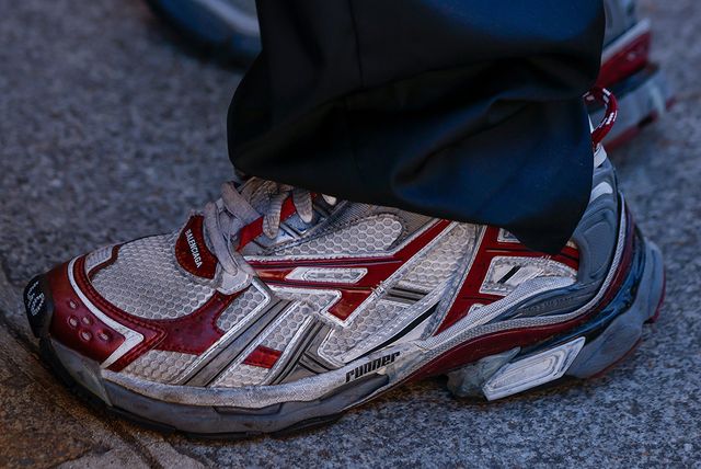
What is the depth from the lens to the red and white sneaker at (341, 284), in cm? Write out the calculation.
Edge pixels: (56, 368), (635, 223)
Physical size across the line of sight ≈ 26.7 cm
Size in the image = √((635 - 56)² + (368 - 223)²) = 597 px
Focal length ≈ 3400 px
Distance = focal length × physical size / size in the image = 3400 × 26.7 / 597 = 152.1 cm
